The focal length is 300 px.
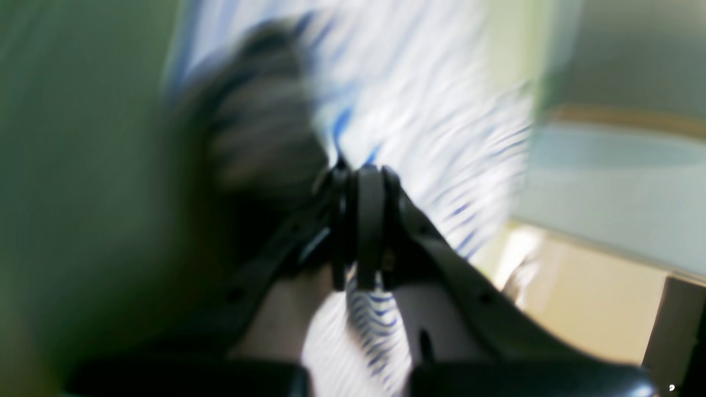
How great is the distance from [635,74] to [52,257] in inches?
30.18

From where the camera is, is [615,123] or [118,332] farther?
[615,123]

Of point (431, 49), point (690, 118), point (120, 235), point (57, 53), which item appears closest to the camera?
point (57, 53)

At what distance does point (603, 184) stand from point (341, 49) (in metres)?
0.638

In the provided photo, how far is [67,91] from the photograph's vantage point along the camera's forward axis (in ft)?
0.315

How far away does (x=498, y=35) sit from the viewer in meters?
0.323

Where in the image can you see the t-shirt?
(436, 138)

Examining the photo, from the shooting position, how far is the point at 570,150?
63.3 centimetres

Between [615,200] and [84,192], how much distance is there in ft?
2.411

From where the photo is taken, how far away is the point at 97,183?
10.8 cm

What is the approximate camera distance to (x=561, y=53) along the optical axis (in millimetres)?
552

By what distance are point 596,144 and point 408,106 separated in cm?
60.7

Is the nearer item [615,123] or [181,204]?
[181,204]

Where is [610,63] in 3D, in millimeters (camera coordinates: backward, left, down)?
(-529, -451, -247)

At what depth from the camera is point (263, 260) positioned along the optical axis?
74 millimetres

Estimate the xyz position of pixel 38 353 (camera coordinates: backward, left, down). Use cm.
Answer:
(-10.5, 11.5, 5.5)

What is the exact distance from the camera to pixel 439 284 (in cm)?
6.9

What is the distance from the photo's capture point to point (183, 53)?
117 millimetres
